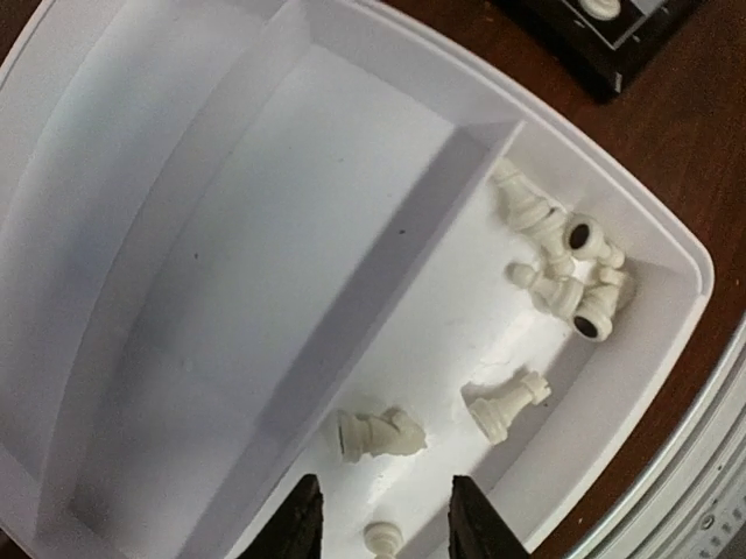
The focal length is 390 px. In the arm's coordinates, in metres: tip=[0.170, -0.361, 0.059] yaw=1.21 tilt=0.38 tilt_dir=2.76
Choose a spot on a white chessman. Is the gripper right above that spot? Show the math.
White chessman: pixel (389, 433)
Spot straight below the gripper: (385, 429)
Offset right in the picture ≈ 0.002 m
Offset up in the picture ≈ -0.002 m
Picture right, in the arm's axes = (cos(yaw), sin(yaw)) = (cos(1.21), sin(1.21)) = (0.353, 0.936)
Picture up, in the arm's axes = (-sin(yaw), cos(yaw)) = (-0.936, 0.353)
Move = offset right * picture right + offset up * picture up = 0.002 * (0.353, 0.936) + (-0.002) * (-0.936, 0.353) = (0.003, 0.001) m
New position = tip + move = (0.170, -0.361) + (0.003, 0.001) = (0.173, -0.360) m
Distance to move = sqrt(0.003^2 + 0.001^2) = 0.003 m
Lined up (within 0.02 m)? 0.003 < 0.02, so yes
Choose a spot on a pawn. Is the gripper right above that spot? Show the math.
Pawn: pixel (561, 294)
Spot straight below the gripper: (385, 429)
Offset right in the picture ≈ 0.059 m
Offset up in the picture ≈ 0.051 m
Picture right, in the arm's axes = (cos(yaw), sin(yaw)) = (cos(1.21), sin(1.21)) = (0.353, 0.936)
Picture up, in the arm's axes = (-sin(yaw), cos(yaw)) = (-0.936, 0.353)
Move = offset right * picture right + offset up * picture up = 0.059 * (0.353, 0.936) + 0.051 * (-0.936, 0.353) = (-0.027, 0.073) m
New position = tip + move = (0.170, -0.361) + (-0.027, 0.073) = (0.143, -0.288) m
Distance to move = sqrt((-0.027)^2 + 0.073^2) = 0.078 m
Lined up (within 0.02 m)? 0.078 >= 0.02, so no
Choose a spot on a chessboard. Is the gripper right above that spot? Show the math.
Chessboard: pixel (604, 40)
Spot straight below the gripper: (385, 429)
Offset right in the picture ≈ 0.084 m
Offset up in the picture ≈ 0.150 m
Picture right, in the arm's axes = (cos(yaw), sin(yaw)) = (cos(1.21), sin(1.21)) = (0.353, 0.936)
Picture up, in the arm's axes = (-sin(yaw), cos(yaw)) = (-0.936, 0.353)
Move = offset right * picture right + offset up * picture up = 0.084 * (0.353, 0.936) + 0.150 * (-0.936, 0.353) = (-0.111, 0.132) m
New position = tip + move = (0.170, -0.361) + (-0.111, 0.132) = (0.059, -0.229) m
Distance to move = sqrt((-0.111)^2 + 0.132^2) = 0.172 m
Lined up (within 0.02 m)? 0.172 >= 0.02, so no
